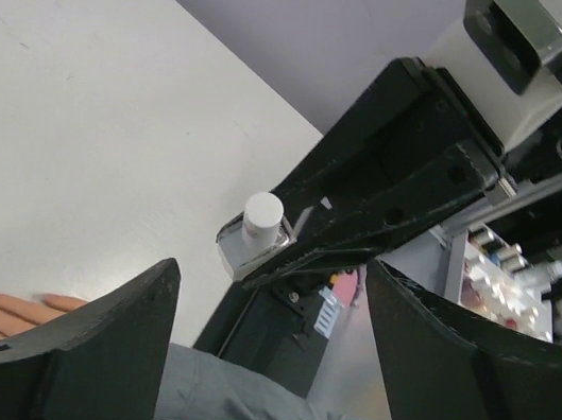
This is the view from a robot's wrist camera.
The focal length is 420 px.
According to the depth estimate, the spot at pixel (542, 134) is 0.237 meters from the camera.
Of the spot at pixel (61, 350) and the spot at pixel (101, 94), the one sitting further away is the spot at pixel (101, 94).
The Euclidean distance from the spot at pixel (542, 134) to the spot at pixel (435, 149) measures 0.087 meters.
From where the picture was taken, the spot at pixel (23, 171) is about 0.476 meters away.
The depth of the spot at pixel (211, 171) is 0.623 meters.
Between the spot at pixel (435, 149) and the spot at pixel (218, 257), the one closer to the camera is the spot at pixel (435, 149).
